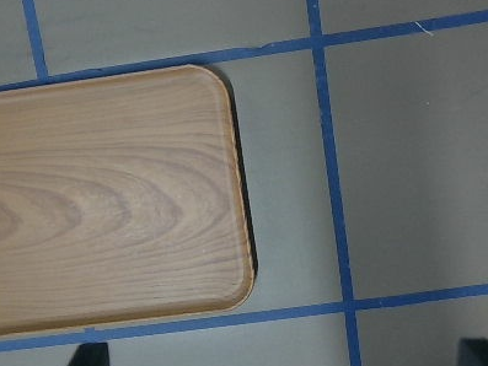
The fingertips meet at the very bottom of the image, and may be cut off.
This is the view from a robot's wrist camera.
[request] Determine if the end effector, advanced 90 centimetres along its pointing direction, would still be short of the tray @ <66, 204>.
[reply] Nope
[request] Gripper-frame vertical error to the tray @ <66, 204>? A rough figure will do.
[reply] You'd move 3 centimetres down.
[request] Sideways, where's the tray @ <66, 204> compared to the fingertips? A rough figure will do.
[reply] Estimate: 17 centimetres to the left.
